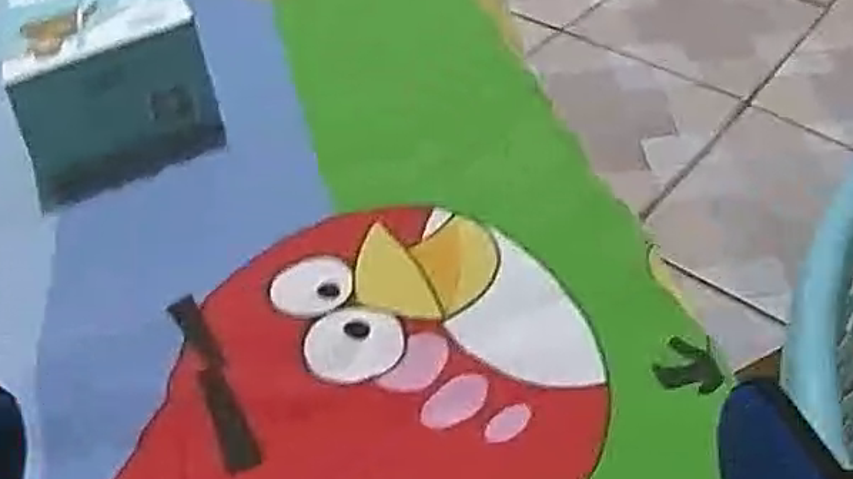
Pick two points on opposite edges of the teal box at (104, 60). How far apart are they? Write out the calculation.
Physical span: about 6.8 cm
Edge pixels: (7, 92), (196, 31)
Span in the image = sqrt((196 - 7)^2 + (92 - 31)^2) = 199 px
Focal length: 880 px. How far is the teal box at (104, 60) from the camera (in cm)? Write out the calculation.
Distance from the camera = focal length * physical span / span in the image = 880 * 6.8 / 199 = 30.1 cm
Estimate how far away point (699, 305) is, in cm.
81.1
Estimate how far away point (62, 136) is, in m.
0.294
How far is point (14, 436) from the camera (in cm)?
10.0
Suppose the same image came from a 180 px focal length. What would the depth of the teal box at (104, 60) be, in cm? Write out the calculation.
Distance from the camera = focal length * physical span / span in the image = 180 * 6.8 / 199 = 6.2 cm
